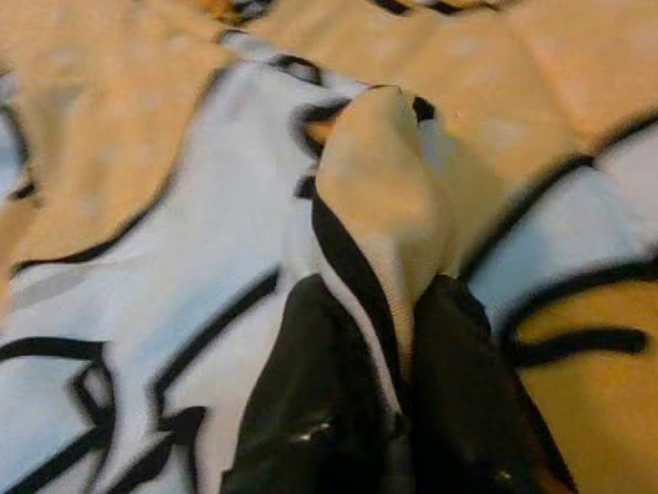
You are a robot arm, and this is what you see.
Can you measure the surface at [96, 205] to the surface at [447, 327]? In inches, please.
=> My estimate is 6.4 inches.
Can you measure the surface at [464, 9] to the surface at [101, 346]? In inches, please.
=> My estimate is 6.9 inches.
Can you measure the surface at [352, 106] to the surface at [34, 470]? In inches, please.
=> My estimate is 4.9 inches.
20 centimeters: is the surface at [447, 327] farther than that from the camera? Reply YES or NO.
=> NO.
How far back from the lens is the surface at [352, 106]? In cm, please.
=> The depth is 11.5 centimeters.
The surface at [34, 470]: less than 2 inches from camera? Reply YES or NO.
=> NO.
